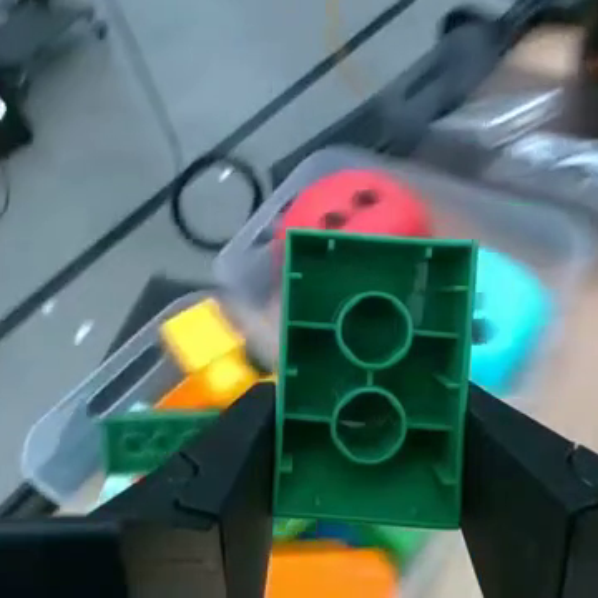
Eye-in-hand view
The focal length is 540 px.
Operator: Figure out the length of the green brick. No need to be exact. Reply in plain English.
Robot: Roughly 5 cm.
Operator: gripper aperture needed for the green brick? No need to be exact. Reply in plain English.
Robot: It measures about 3 cm.
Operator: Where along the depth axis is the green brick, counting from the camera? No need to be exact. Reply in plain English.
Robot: It's roughly 9 cm from the lens.
